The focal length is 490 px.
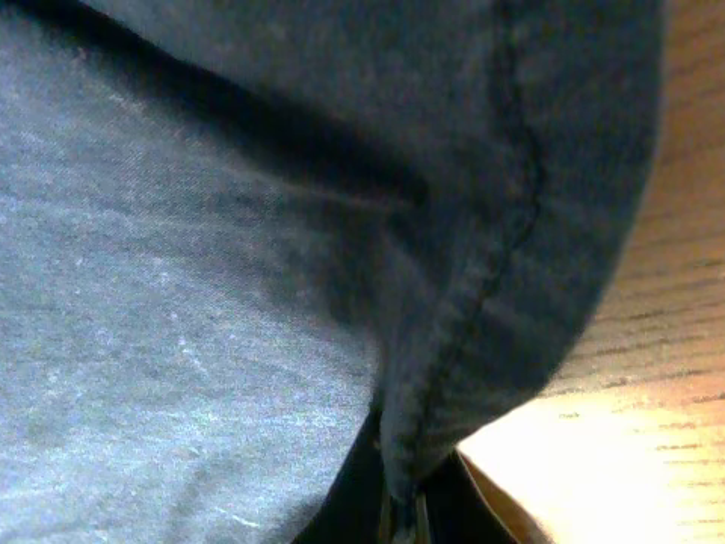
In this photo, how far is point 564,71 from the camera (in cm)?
5.8

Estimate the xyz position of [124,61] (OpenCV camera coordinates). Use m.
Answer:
(-0.033, -0.029, 0.070)

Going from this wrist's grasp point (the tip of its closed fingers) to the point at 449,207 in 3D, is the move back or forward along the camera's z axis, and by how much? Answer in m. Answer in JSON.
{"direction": "back", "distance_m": 0.023}

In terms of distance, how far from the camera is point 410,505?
0.06 metres

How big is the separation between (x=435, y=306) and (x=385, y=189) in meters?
0.02

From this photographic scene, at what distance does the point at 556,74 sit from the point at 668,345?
4.6 cm

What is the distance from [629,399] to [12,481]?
0.15m

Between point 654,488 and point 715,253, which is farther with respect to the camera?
point 654,488

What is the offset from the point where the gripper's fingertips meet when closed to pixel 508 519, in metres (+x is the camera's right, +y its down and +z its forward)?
(0.025, 0.019, 0.009)

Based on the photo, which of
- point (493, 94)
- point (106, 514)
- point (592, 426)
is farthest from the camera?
point (106, 514)

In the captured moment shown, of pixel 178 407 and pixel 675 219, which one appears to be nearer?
pixel 675 219

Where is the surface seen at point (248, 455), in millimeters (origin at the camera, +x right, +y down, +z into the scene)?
(-25, 41, 111)

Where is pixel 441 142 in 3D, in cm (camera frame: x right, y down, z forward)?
(1.1, -1.8, 6.7)

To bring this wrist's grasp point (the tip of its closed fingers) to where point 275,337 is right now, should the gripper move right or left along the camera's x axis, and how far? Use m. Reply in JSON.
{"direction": "left", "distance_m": 0.023}

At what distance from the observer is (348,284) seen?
3.27 inches

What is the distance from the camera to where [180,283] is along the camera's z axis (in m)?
0.09

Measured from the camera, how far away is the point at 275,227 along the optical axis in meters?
0.08

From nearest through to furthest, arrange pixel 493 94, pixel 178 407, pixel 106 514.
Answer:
1. pixel 493 94
2. pixel 178 407
3. pixel 106 514

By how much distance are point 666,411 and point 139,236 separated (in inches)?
3.75

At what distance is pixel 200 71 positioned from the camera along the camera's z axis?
0.228ft

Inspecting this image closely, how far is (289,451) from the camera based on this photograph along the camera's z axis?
4.22 inches

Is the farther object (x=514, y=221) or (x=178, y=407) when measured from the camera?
(x=178, y=407)

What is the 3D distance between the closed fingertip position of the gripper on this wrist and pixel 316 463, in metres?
0.02

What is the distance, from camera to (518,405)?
8.6cm

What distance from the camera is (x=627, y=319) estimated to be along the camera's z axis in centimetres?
7.3

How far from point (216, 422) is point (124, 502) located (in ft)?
0.16
